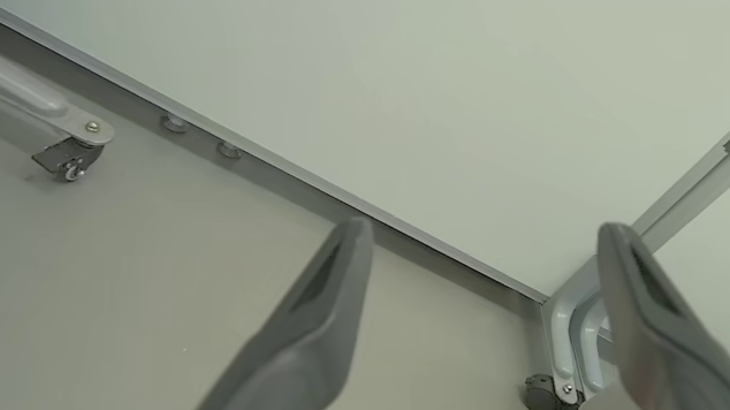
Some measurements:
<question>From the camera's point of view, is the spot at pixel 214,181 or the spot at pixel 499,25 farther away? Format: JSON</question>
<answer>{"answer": "spot at pixel 214,181"}</answer>
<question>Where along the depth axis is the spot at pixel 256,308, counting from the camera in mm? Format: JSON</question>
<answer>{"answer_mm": 749}</answer>
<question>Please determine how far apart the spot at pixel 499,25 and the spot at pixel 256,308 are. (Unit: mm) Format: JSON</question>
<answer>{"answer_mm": 474}</answer>
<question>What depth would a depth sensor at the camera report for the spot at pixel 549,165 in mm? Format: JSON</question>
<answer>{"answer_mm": 811}</answer>
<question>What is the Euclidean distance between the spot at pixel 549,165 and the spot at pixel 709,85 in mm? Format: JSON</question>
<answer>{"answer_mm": 247}</answer>
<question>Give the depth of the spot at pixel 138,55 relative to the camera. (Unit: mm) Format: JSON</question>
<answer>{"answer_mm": 794}</answer>
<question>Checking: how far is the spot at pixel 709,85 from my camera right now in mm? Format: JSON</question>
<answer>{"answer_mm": 707}</answer>
